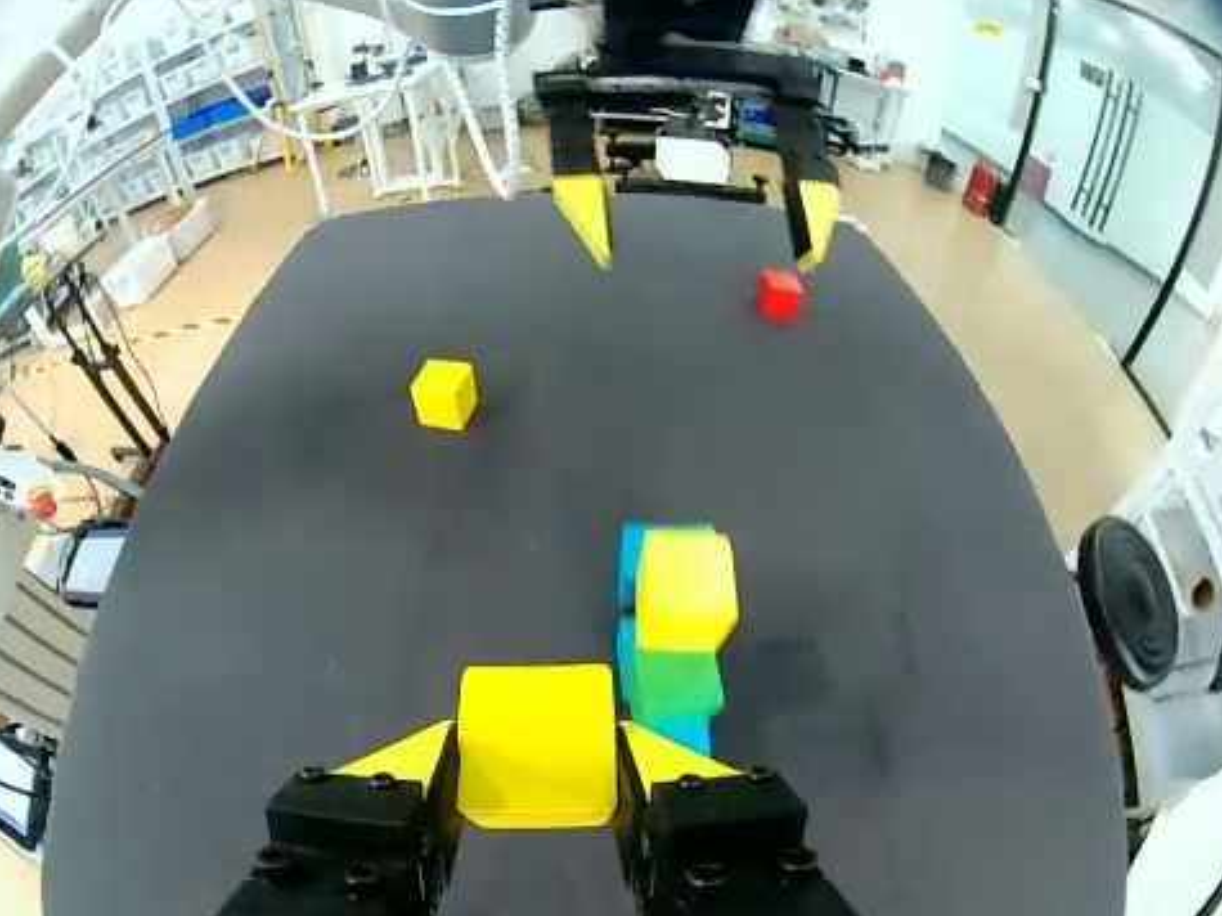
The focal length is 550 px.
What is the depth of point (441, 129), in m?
2.382
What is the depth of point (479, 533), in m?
0.292
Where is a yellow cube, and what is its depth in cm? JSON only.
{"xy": [446, 384], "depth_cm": 31.6}
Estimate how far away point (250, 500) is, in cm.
30.9
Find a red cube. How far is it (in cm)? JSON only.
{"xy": [778, 286], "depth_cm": 38.0}
